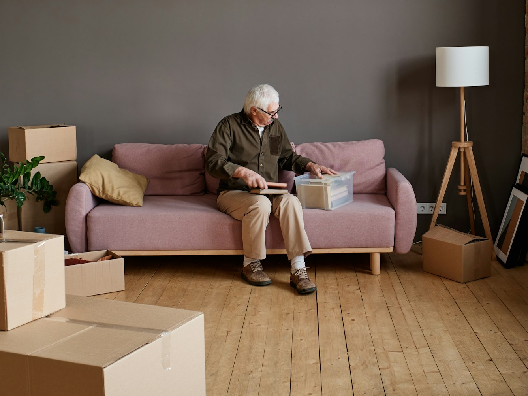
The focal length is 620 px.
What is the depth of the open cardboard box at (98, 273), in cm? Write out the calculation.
Edges: (65, 273), (124, 273)
Real size ≈ 34.6 cm
Size in the image = 124 - 65 = 59 px
Distance from the camera = focal length × real size / size in the image = 620 × 34.6 / 59 = 363.6 cm
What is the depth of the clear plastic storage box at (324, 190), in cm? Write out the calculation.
Edges: (296, 192), (353, 190)
Real size ≈ 36.2 cm
Size in the image = √((353 - 296)² + (192 - 190)²) = 57 px
Distance from the camera = focal length × real size / size in the image = 620 × 36.2 / 57 = 393.8 cm
